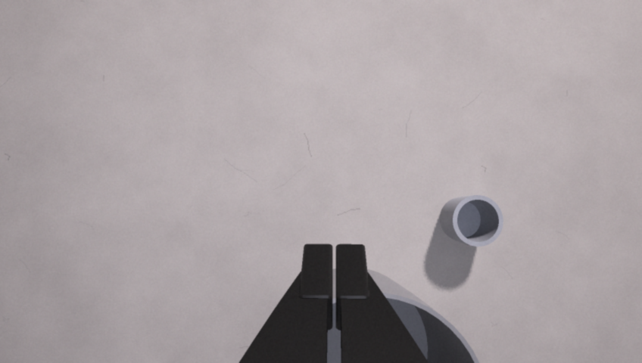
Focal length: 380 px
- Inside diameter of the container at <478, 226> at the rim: 2.5 cm
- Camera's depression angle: 86 degrees
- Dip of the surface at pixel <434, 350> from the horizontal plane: 88 degrees
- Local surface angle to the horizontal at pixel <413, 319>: 0 degrees
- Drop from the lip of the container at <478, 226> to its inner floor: 2.3 cm
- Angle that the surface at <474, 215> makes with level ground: 0 degrees
